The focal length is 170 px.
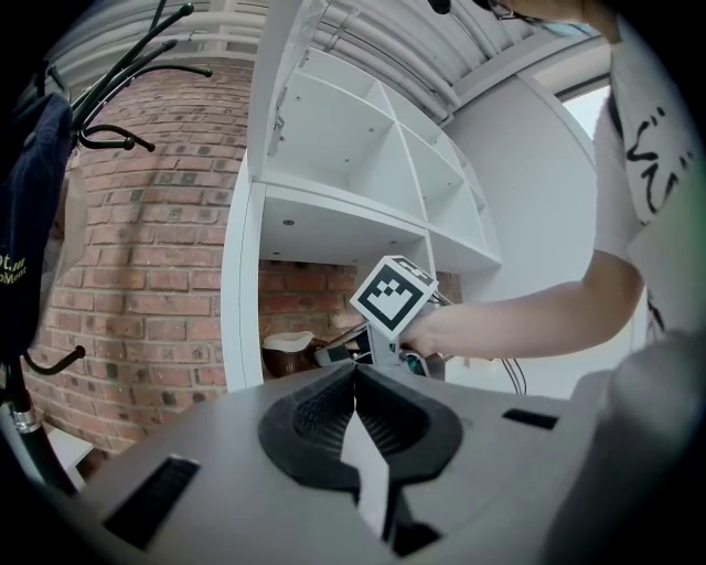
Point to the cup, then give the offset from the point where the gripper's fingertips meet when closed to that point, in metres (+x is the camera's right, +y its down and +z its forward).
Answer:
[289,350], offset (-0.106, 0.054, 0.129)

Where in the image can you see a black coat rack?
(102, 87)

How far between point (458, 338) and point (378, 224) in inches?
7.13

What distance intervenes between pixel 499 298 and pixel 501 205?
0.481 m

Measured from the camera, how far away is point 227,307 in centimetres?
11.4

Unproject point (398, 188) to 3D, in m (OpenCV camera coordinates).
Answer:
(0.101, -0.207, 0.334)

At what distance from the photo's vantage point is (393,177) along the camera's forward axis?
34.8cm

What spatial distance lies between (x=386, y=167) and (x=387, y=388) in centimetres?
45.2

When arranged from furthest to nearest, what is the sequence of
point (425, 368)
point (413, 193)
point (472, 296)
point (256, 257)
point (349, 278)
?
point (472, 296) → point (349, 278) → point (413, 193) → point (425, 368) → point (256, 257)

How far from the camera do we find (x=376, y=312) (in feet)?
0.563

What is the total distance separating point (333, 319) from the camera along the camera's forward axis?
1.617ft

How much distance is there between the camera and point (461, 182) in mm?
549

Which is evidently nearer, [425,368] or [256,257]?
[256,257]

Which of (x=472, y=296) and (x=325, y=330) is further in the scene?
(x=472, y=296)

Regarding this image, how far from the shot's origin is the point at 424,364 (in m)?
0.181

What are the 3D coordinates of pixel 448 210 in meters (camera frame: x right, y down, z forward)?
(0.399, -0.299, 0.612)

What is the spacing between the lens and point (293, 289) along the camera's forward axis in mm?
443

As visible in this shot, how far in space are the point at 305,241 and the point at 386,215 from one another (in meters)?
0.136

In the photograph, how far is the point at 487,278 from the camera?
716mm
